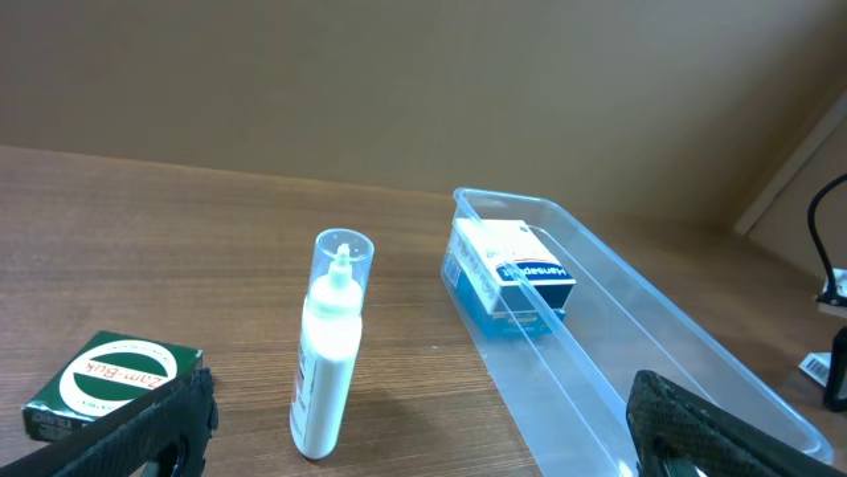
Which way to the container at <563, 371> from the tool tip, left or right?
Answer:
right
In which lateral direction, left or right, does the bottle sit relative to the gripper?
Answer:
left
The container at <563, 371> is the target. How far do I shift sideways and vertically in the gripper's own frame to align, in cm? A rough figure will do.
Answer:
9cm right; 12cm down
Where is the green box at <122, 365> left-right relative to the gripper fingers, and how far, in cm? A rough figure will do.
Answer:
18cm left
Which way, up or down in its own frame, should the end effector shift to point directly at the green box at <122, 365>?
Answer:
down
